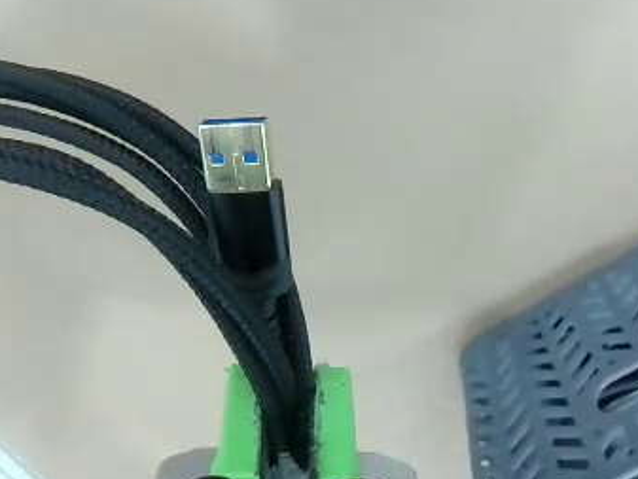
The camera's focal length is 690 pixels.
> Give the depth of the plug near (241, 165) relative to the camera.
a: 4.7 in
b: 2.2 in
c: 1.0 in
a
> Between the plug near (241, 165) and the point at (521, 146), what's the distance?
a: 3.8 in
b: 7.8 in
b
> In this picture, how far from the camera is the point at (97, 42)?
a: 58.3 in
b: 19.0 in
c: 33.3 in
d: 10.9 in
d
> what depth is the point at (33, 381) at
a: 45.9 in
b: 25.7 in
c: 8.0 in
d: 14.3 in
d
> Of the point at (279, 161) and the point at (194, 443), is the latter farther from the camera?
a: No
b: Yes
b
